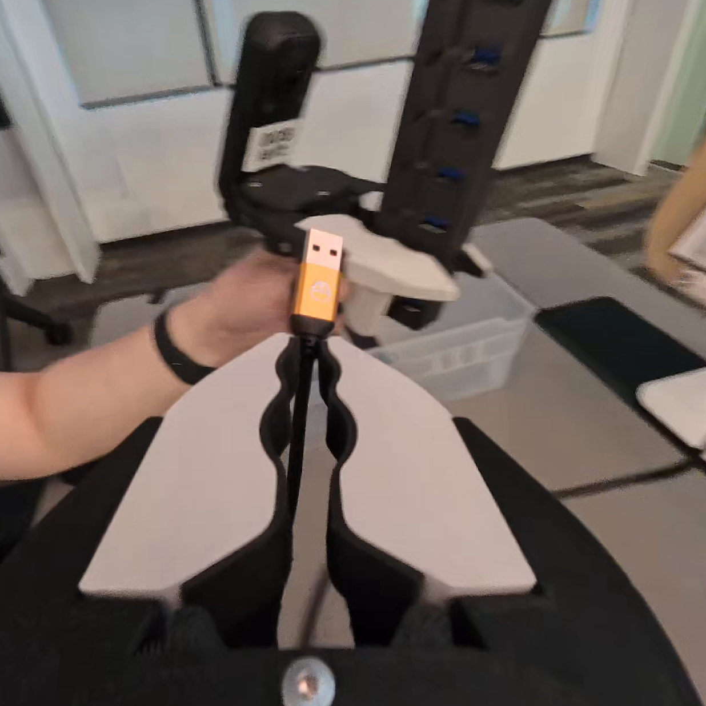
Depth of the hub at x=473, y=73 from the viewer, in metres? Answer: 0.194 m
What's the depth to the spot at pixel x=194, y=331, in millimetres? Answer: 325 mm
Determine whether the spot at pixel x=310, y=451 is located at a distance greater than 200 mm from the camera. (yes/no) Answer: Yes
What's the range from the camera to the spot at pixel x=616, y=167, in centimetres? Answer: 323.4 cm
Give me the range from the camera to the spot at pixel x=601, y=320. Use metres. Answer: 0.595 m
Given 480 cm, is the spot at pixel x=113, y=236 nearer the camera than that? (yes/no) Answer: Yes
